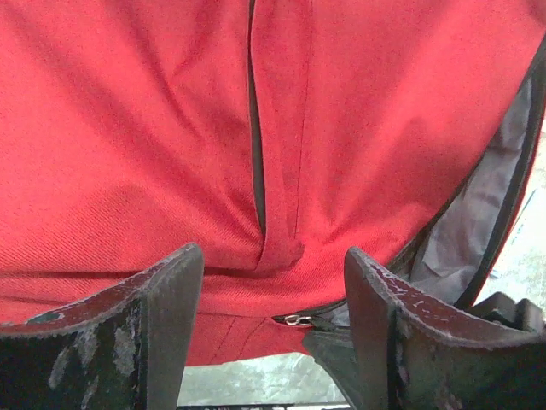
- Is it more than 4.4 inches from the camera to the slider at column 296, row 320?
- Yep.
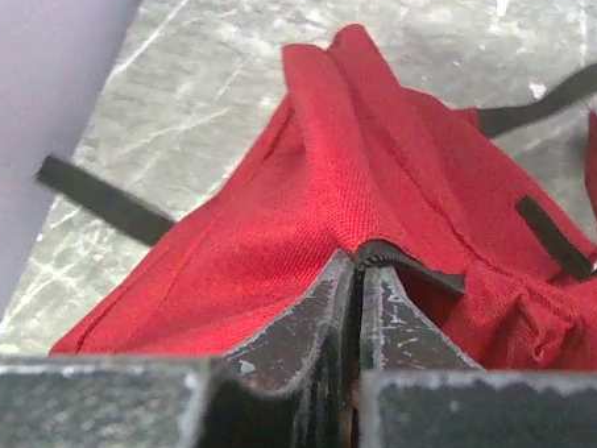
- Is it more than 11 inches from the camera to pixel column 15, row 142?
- Yep.
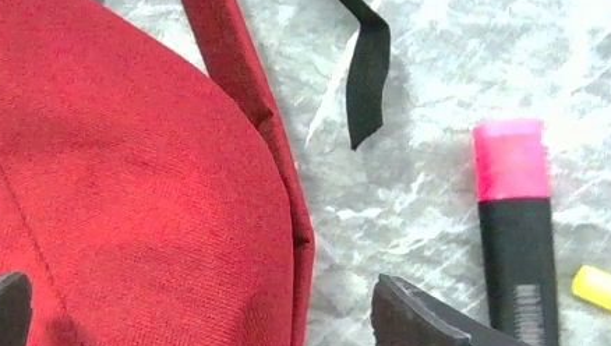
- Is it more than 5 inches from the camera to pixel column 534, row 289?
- Yep.
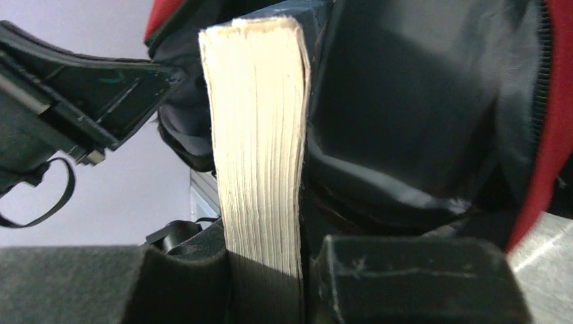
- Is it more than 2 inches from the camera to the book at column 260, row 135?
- Yep.
